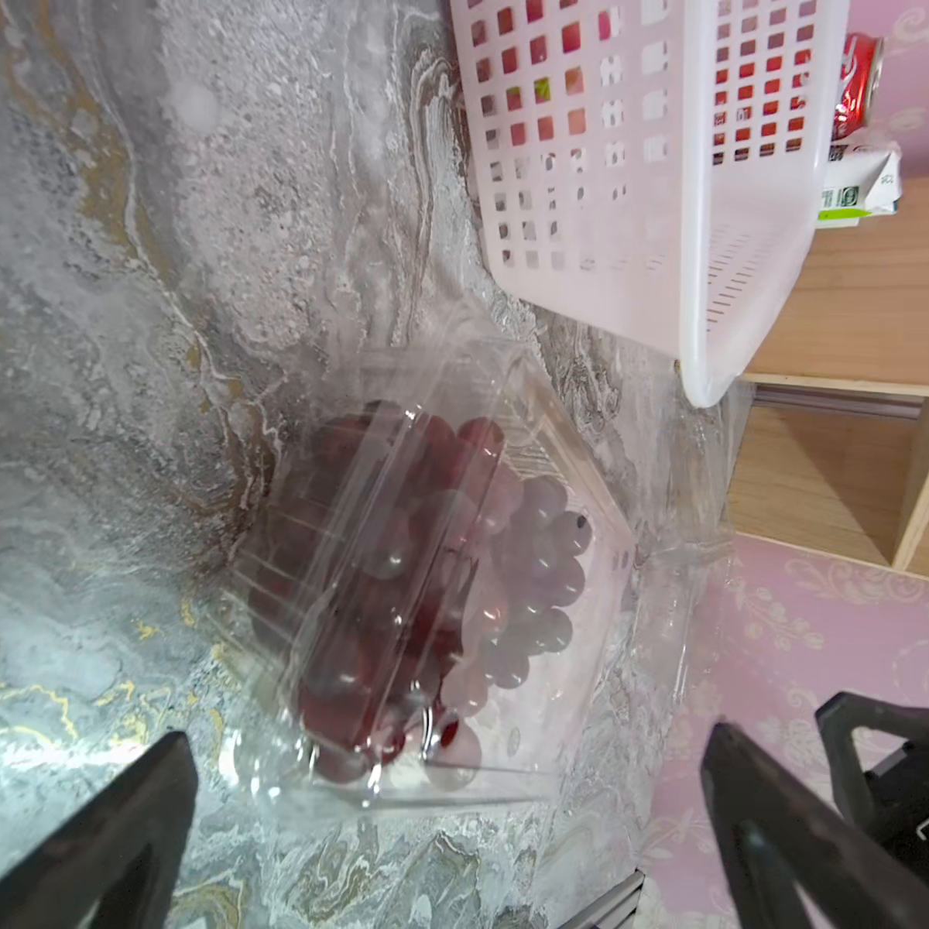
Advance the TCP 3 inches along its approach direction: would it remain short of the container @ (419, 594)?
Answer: no
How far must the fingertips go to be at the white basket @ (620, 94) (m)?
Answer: About 0.167 meters from the white basket @ (620, 94).
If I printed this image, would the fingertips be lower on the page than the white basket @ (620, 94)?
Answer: Yes.
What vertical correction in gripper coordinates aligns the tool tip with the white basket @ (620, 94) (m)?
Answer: The gripper should go 0.108 meters up.
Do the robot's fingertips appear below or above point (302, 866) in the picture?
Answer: In the picture, the robot's fingertips are above point (302, 866).
